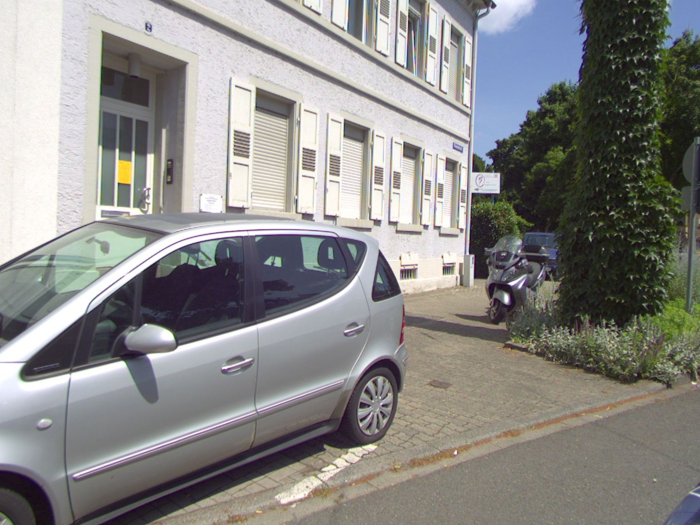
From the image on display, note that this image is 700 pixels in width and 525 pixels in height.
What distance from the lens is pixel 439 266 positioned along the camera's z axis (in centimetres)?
1429

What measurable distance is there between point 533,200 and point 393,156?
40818 mm

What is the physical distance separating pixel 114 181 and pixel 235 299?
323cm

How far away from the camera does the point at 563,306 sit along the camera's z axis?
7.35 meters

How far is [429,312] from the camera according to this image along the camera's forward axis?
9773 mm

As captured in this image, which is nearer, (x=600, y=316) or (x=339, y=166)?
(x=600, y=316)

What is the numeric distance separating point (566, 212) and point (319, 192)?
13.7 ft

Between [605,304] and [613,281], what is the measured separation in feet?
1.00

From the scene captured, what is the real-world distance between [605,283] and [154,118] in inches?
255

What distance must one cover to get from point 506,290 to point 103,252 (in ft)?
24.9

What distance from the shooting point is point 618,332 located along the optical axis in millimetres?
6697

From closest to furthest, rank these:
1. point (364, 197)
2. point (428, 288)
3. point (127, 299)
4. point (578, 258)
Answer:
point (127, 299)
point (578, 258)
point (364, 197)
point (428, 288)

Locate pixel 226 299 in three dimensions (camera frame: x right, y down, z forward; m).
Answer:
(-1.10, 0.32, 4.48)

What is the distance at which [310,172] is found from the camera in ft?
29.9

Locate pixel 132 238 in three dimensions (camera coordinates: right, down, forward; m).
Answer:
(-1.16, -0.12, 2.61)

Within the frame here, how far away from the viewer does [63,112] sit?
5332 mm

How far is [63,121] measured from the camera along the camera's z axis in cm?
533

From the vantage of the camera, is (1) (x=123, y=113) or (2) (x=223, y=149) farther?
(2) (x=223, y=149)

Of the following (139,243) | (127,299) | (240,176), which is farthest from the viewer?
(240,176)

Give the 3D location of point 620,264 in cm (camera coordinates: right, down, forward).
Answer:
(340, 1, 691)

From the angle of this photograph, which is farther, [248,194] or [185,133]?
[248,194]

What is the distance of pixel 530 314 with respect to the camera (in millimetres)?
8285

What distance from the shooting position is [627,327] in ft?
22.6
